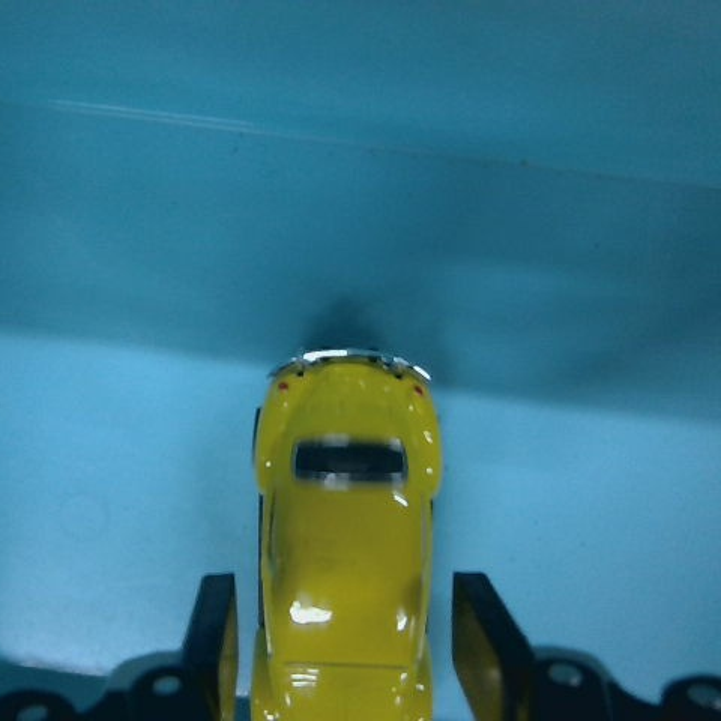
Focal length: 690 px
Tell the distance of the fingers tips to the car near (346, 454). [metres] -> The gap between the jaw tips and the car near (346, 454) is about 0.038 metres.
